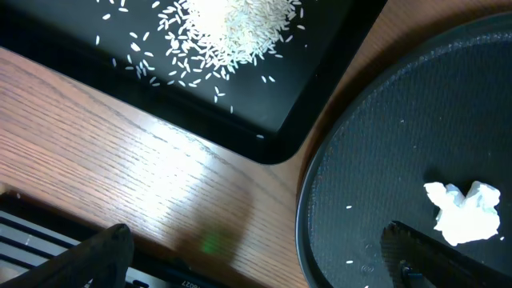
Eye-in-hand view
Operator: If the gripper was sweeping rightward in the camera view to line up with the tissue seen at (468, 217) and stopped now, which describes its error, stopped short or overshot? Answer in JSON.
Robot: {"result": "stopped short"}
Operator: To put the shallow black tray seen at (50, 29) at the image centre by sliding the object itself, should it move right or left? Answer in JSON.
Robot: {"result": "right"}
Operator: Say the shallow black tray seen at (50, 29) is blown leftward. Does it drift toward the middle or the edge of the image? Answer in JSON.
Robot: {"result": "the edge"}
